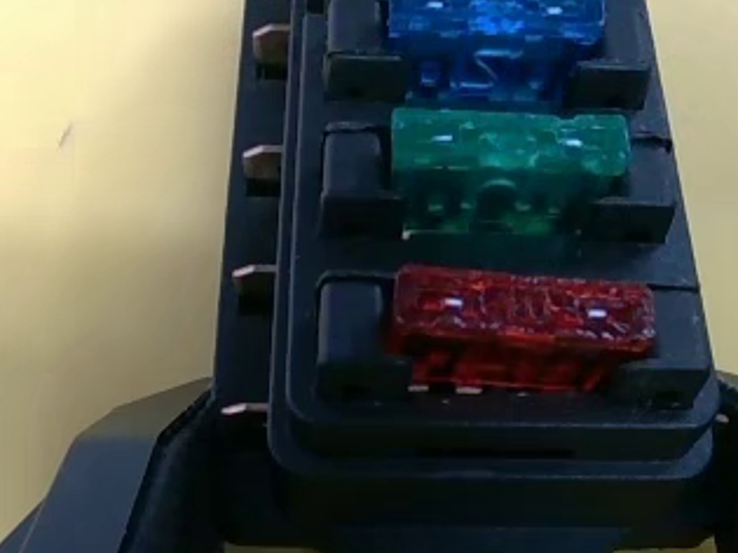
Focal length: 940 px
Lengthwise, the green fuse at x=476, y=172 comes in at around 2.1 cm.
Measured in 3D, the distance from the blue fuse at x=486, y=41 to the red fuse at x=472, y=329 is 3.4 cm.
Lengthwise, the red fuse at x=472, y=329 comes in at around 2.1 cm.
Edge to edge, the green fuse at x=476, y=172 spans 1.1 cm.
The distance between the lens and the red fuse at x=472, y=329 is 7.5 cm.
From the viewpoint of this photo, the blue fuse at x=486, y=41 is 9.3 cm away.
